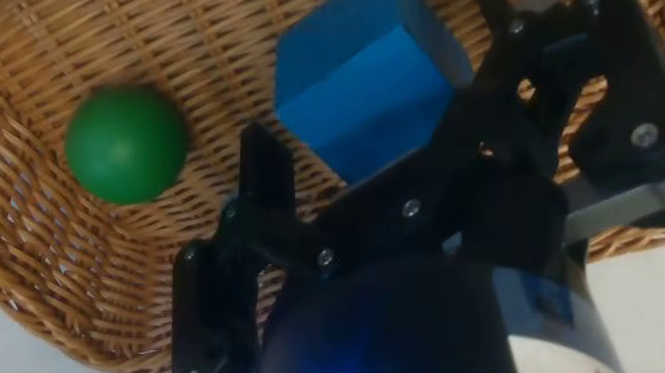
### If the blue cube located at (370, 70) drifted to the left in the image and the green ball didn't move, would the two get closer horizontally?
Yes

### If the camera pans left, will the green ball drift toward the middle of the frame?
Yes

